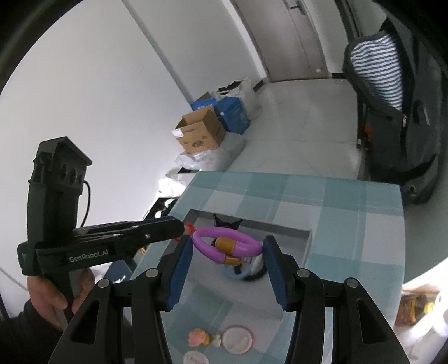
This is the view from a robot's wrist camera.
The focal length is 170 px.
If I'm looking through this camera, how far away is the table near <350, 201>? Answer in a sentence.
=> I'd say 219 millimeters.
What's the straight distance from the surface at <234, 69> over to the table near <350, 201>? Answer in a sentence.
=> I'd say 1904 millimeters.
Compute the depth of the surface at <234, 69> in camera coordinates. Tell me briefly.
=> Looks like 1534 millimeters.
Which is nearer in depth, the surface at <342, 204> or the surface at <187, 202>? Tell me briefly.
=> The surface at <342, 204>, it seems.
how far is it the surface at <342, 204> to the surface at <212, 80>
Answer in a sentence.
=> It comes to 1573 millimeters.
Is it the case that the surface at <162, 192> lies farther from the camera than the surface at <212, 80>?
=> Nope
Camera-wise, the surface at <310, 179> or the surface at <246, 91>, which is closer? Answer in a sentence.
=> The surface at <310, 179> sits closer.
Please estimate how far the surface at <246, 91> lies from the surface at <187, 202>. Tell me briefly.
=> Straight line: 1273 millimeters.
